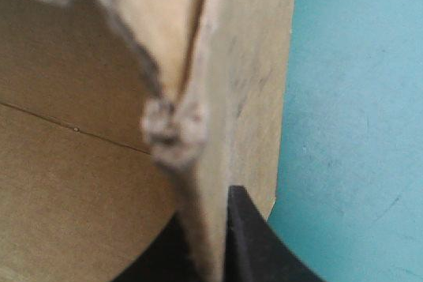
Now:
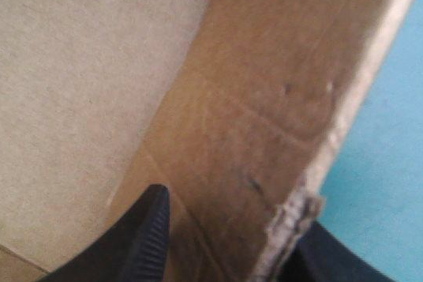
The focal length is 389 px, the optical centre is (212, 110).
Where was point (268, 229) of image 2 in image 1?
moved
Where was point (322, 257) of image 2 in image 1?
on the gripper
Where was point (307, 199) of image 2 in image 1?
moved
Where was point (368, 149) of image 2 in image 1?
[406, 111]
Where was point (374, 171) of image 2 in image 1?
[411, 125]
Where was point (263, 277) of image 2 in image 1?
moved
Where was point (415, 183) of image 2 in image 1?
out of view
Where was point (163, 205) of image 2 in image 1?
on the gripper
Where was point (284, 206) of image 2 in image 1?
moved
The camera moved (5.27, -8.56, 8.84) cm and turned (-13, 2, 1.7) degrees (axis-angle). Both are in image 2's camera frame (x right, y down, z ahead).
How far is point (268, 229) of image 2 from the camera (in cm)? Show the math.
Match in image 1: it moved, so can't triangulate
Depth: about 8.5 cm
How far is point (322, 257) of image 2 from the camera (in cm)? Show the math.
Match in image 1: it moves with the camera, so can't triangulate
Depth: about 8.0 cm
